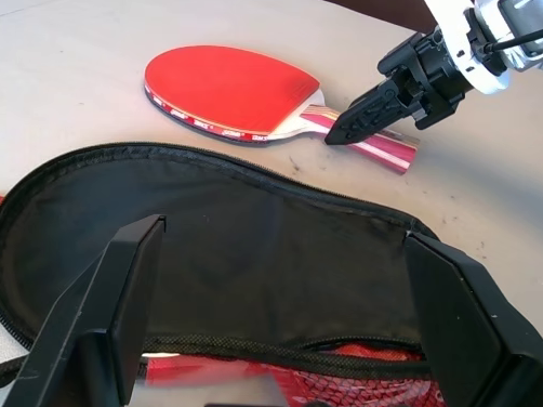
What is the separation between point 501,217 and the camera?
0.344 meters

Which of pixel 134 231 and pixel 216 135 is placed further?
pixel 216 135

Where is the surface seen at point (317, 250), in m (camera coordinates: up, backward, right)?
(-0.030, -0.270, 0.029)

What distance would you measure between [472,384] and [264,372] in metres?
0.131

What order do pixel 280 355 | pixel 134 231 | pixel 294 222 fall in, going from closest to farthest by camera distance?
1. pixel 134 231
2. pixel 280 355
3. pixel 294 222

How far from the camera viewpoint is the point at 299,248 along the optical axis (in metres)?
0.269

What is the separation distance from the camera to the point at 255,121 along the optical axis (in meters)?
0.367

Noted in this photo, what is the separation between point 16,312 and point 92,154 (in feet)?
0.406

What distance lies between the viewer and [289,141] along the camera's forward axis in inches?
14.54

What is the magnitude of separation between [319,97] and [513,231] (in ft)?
0.659

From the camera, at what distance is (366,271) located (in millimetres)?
263

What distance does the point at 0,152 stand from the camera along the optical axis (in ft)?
0.935

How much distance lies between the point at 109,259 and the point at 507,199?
35.5 centimetres

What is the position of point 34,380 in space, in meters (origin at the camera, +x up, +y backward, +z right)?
(-0.028, -0.065, -0.038)

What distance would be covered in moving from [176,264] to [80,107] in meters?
0.178

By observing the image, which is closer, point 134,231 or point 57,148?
point 134,231

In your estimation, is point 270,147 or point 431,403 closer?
point 431,403

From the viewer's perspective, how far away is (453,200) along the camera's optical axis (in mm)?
347

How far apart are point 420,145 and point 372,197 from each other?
0.343 feet

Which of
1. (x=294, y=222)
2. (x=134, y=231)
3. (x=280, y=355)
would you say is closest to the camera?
(x=134, y=231)

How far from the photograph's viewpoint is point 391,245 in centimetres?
28.4

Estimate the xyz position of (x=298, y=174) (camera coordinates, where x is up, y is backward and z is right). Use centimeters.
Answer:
(2.2, -33.5, 2.0)

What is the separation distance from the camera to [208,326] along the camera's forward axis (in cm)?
21.5
